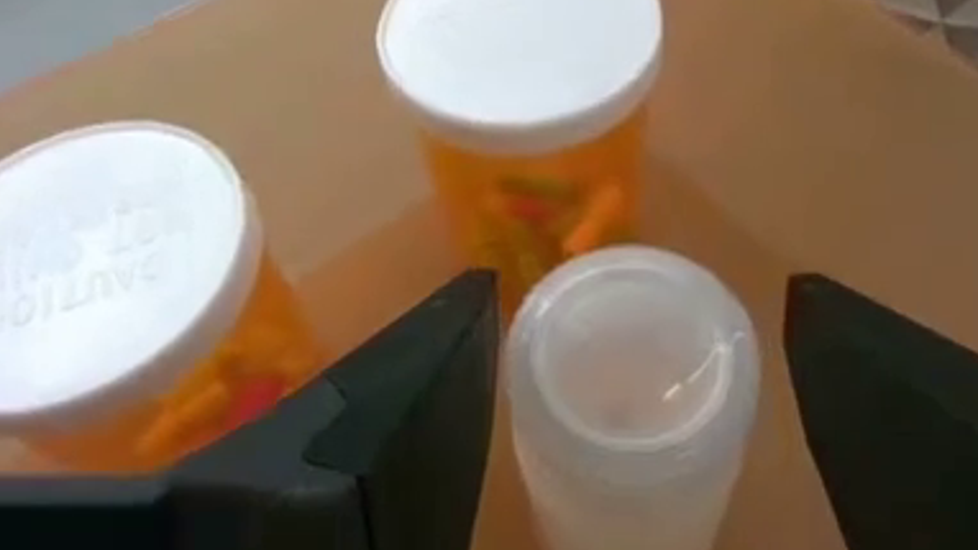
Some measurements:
Operator: As the frame is displayed, does the slim bottle @ x=625, y=459 sit down or up from the wide bottles @ x=70, y=269?
Robot: down
Operator: Tell me: which way should the gripper move sideways to line up with the wide bottles @ x=70, y=269, left or right?
Robot: left
Operator: in this photo, which way does the wide bottles @ x=70, y=269 have to slide to end up at the slim bottle @ x=625, y=459: right or left?
Robot: right
